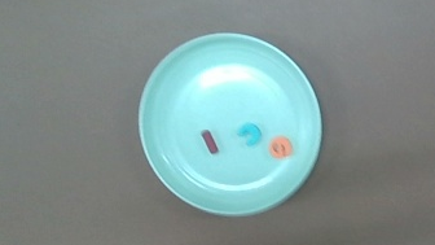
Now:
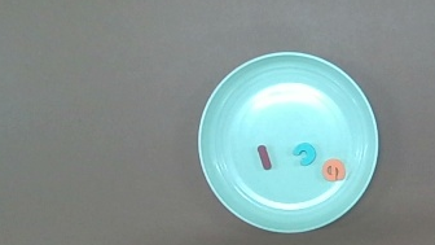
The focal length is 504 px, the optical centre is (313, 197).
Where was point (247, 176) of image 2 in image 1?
[196, 163]
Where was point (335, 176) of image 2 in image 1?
[283, 153]
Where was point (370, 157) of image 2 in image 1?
[315, 130]
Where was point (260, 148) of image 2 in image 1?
[205, 133]
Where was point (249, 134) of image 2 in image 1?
[191, 120]
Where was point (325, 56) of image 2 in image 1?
[258, 33]
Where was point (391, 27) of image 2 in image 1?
out of view
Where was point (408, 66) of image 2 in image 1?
[343, 35]
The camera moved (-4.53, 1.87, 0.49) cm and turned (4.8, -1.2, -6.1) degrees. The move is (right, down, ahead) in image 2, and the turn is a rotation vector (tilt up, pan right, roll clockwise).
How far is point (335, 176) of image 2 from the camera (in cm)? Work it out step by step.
Match in image 1: (283, 153)
Lens distortion: small
Without the rotation = (283, 153) rotated by (-4.8, 1.2, 6.1) degrees = (296, 193)
Parallax in x = 296 - 335 = -39 px
Pixels from centre = 296 - 313 = -17 px
Depth = (focal length * move right - pixels from centre * move ahead) / parallax = (504 * (-4.53) - (-17) * 0.49) / (-39) = (-2283.12 - (-8.33)) / (-39) = -2274.79 / (-39) = 58.3 cm
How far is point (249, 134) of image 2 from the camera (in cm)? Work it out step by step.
Match in image 1: (191, 120)
Lens distortion: small
Without the rotation = (191, 120) rotated by (-4.8, 1.2, 6.1) degrees = (210, 151)
Parallax in x = 210 - 249 = -39 px
Pixels from centre = 210 - 313 = -103 px
Depth = (focal length * move right - pixels from centre * move ahead) / parallax = (504 * (-4.53) - (-103) * 0.49) / (-39) = (-2283.12 - (-50.47)) / (-39) = -2232.65 / (-39) = 57.2 cm
